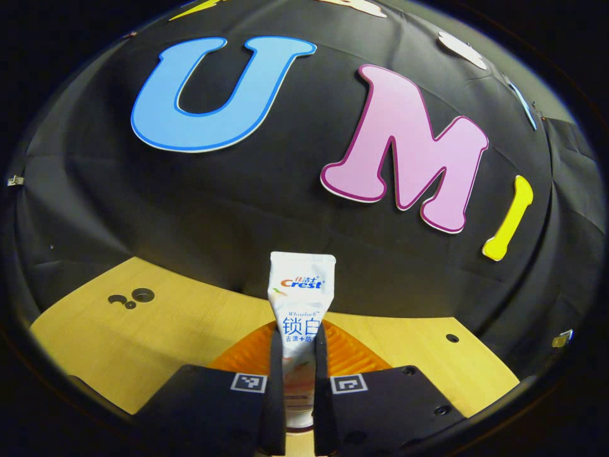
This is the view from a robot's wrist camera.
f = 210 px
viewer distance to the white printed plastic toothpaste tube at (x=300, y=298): 127 mm
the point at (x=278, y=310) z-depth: 121 mm
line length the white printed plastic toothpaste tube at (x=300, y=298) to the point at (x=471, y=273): 574 mm
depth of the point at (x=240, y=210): 333 mm
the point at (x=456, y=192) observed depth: 327 mm
